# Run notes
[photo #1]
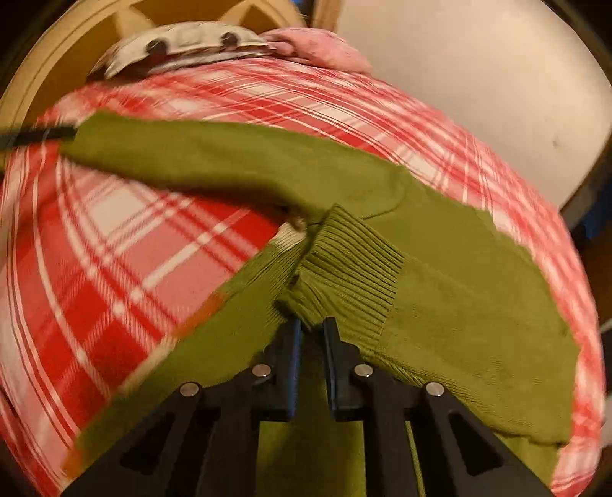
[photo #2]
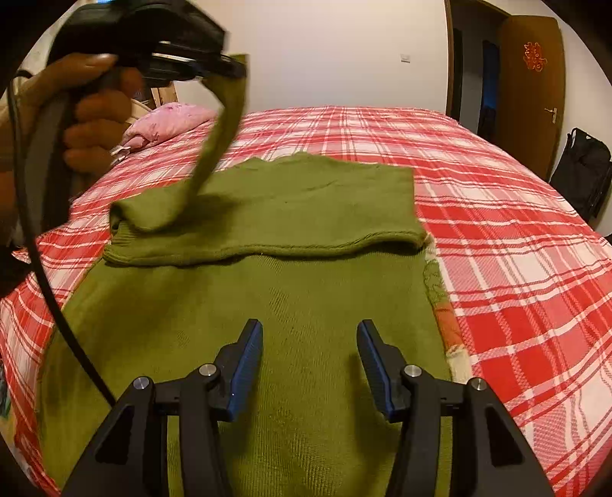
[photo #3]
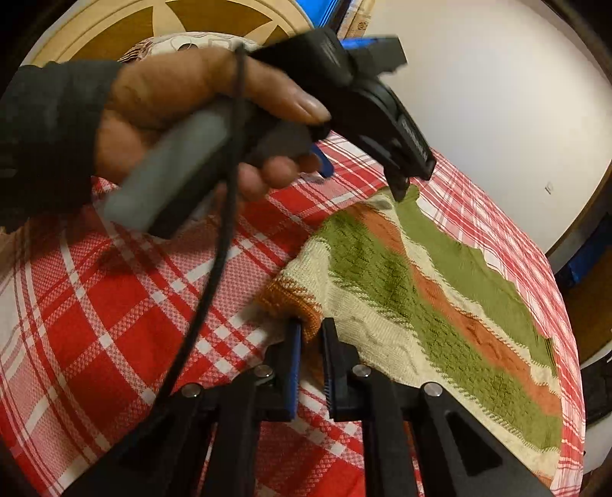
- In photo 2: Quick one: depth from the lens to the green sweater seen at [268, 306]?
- Roughly 15.5 centimetres from the viewpoint.
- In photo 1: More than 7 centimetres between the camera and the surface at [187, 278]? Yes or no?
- yes
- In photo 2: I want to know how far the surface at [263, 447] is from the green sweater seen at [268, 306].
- Roughly 9.2 centimetres in a straight line.
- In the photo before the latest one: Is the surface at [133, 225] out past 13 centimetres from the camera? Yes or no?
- yes
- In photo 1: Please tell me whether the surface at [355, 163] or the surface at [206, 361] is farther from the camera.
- The more distant is the surface at [355, 163].
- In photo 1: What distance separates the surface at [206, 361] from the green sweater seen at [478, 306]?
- Just about 19.3 centimetres.
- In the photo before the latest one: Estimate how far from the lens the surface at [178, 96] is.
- Close to 131.7 centimetres.
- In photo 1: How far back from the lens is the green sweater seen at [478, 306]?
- I'd estimate 15.2 centimetres.
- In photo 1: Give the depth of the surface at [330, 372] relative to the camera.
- About 7.5 centimetres from the camera.
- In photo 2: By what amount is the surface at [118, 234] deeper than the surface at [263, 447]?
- Roughly 15.6 centimetres farther from the camera.
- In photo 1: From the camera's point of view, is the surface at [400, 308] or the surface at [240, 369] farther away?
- The surface at [400, 308] lies farther out.
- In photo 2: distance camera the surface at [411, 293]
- Roughly 15.3 centimetres from the viewpoint.
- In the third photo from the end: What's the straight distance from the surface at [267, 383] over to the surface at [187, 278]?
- I get 8.1 centimetres.
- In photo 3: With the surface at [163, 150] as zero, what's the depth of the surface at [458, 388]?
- It's 4.7 centimetres farther away.
